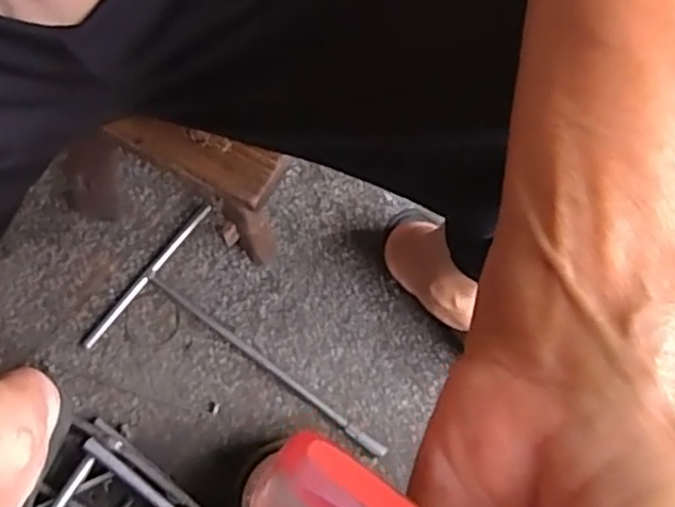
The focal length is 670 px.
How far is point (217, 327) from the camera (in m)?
0.631
